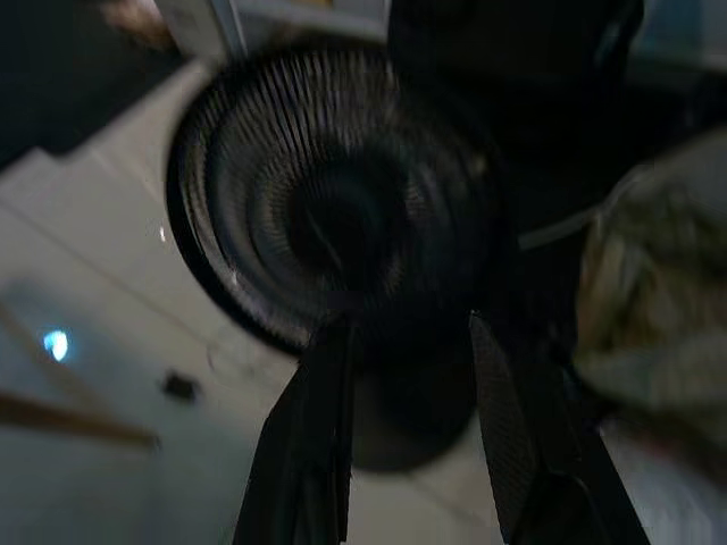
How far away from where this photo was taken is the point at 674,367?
0.38 meters

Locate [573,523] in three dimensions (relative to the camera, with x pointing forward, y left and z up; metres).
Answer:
(0.066, -0.030, -0.037)

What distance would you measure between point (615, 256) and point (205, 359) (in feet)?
2.42

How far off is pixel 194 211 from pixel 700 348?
17.94 inches

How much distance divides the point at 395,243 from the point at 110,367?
0.75m

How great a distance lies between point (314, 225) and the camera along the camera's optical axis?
441 millimetres

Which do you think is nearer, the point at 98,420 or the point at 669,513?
the point at 669,513

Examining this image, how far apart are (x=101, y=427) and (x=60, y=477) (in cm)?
19.5

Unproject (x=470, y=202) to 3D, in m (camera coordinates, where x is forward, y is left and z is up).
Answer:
(0.403, -0.092, 0.055)

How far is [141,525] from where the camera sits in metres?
0.76

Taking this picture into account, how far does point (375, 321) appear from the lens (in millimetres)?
475

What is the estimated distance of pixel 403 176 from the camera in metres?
0.41

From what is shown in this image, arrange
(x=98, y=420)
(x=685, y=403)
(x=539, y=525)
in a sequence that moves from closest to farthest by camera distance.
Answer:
(x=539, y=525) < (x=685, y=403) < (x=98, y=420)

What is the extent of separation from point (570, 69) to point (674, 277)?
1.675 feet

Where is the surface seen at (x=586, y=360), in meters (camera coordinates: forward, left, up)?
(0.410, -0.196, -0.084)

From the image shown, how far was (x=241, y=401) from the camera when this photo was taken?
0.84 meters

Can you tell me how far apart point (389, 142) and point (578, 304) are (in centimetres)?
25.0

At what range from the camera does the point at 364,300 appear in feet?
1.53

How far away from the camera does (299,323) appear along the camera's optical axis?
0.50m

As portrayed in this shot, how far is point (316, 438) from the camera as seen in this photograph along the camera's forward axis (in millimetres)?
72

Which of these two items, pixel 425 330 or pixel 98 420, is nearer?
pixel 425 330

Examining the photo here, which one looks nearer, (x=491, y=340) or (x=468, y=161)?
(x=491, y=340)

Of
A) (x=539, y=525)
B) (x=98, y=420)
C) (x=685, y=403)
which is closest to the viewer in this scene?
(x=539, y=525)
